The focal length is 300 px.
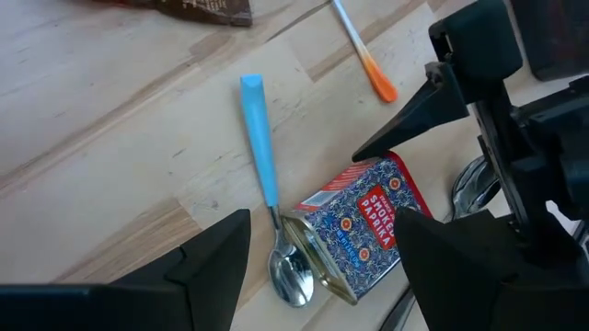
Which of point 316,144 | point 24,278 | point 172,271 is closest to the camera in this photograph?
point 172,271

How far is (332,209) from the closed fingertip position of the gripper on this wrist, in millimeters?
69

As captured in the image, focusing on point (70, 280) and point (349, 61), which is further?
point (349, 61)

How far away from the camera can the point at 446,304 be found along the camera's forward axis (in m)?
0.076

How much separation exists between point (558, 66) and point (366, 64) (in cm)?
24.0

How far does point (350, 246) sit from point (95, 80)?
0.178m

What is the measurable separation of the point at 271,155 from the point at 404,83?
14.4 cm

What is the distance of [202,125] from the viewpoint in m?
0.192

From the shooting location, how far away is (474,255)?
0.069 metres

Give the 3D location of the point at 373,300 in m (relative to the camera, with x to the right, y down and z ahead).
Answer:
(0.060, 0.104, 0.234)

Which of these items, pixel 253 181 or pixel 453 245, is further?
pixel 253 181

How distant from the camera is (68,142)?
0.163m

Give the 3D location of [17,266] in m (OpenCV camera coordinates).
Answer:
(-0.144, 0.050, 0.151)

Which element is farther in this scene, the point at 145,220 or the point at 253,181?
the point at 253,181

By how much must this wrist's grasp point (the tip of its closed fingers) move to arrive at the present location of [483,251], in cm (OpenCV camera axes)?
(3.5, 0.1, -3.8)

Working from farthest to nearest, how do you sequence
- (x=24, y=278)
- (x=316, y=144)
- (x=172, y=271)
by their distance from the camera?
(x=316, y=144), (x=24, y=278), (x=172, y=271)

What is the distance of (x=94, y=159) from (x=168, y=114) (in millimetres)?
49

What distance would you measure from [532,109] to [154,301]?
0.200 metres

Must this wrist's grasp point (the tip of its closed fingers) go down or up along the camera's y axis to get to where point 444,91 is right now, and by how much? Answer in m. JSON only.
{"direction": "up", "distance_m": 0.060}

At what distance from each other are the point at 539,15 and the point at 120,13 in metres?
0.400

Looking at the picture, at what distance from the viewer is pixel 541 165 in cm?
15.5

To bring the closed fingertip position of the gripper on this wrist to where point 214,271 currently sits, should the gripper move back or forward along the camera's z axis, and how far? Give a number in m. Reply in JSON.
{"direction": "back", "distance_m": 0.038}

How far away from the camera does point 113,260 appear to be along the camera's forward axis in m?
0.168

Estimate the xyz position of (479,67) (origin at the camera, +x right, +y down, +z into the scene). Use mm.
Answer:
(90, -50, 146)

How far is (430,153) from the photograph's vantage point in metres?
0.269

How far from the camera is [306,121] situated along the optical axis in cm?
22.2

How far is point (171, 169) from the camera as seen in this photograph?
0.183m
